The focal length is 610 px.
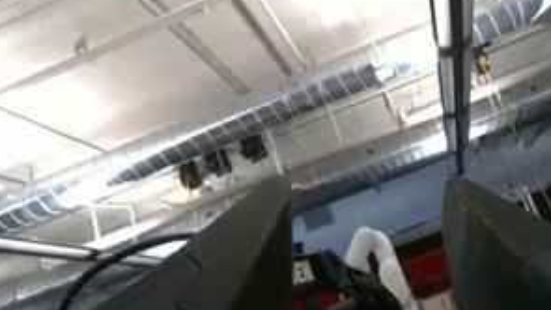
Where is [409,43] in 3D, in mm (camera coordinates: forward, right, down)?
(4026, 923, -760)

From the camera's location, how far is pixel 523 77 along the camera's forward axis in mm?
4930

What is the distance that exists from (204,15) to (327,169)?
228.6 centimetres

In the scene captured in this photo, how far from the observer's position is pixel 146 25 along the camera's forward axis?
10.512 ft

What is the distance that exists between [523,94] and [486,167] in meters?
0.783

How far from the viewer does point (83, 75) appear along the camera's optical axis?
3.512 m

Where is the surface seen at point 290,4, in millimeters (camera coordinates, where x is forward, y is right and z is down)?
(3444, 92, -871)

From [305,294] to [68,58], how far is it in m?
2.959

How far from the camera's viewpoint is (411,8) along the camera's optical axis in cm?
375.3

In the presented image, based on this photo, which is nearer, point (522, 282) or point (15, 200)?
point (522, 282)

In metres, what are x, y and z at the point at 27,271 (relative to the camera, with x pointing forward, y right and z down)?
(5.484, -2.121, 0.991)

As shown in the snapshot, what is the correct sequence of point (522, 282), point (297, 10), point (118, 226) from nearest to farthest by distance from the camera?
point (522, 282) → point (297, 10) → point (118, 226)

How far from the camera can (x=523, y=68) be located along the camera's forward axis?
16.087 feet

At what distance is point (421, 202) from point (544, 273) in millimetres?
5584

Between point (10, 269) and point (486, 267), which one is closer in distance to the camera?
point (486, 267)

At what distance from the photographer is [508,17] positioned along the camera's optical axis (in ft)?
11.419

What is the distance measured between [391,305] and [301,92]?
3.540 m

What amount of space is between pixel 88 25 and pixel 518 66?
3.467 m

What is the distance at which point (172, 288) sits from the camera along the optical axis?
70 millimetres

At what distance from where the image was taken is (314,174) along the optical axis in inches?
207.06

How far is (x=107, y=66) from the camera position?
3.500 metres

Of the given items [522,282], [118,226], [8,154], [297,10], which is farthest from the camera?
[118,226]

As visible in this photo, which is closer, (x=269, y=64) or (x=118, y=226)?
(x=269, y=64)
